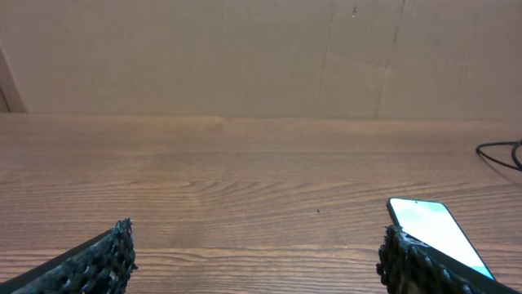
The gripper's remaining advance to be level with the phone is 18.8 centimetres.
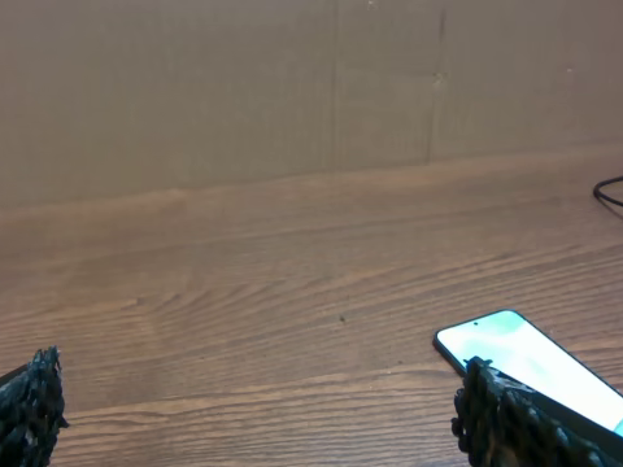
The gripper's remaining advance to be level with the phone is 17.4 centimetres.
